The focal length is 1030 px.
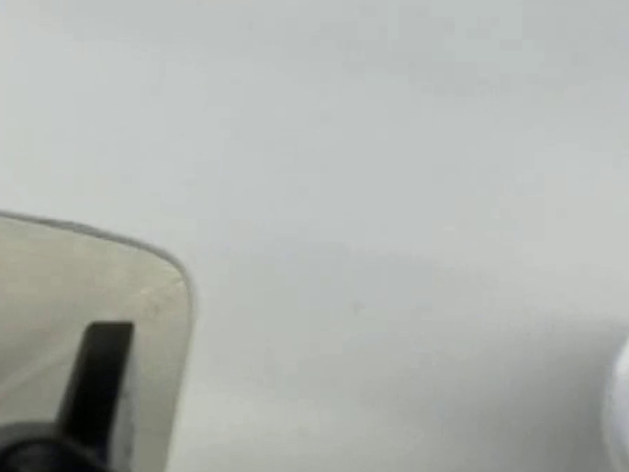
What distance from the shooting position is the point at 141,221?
9.73 inches

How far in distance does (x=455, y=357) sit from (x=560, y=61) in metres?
0.073

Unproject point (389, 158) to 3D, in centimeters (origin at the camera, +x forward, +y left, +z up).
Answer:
(24.6, -1.7, 1.8)

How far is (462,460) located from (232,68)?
0.356 ft

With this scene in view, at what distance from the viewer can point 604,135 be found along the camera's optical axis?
246 millimetres

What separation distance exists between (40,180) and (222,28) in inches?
2.26

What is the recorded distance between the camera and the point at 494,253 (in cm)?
24.7

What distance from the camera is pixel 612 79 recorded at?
24.5 cm

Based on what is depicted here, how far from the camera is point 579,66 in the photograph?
24.5cm

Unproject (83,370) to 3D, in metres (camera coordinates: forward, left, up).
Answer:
(0.137, 0.031, -0.018)

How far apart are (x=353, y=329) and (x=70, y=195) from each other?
0.248 feet

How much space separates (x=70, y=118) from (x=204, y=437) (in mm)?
84

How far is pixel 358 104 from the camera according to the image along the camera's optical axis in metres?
0.246

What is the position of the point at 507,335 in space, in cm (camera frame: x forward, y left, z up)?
(24.8, -4.5, -2.3)

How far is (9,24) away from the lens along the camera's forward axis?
244 mm

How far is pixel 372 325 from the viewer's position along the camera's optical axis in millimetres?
248

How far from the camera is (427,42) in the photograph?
245 mm
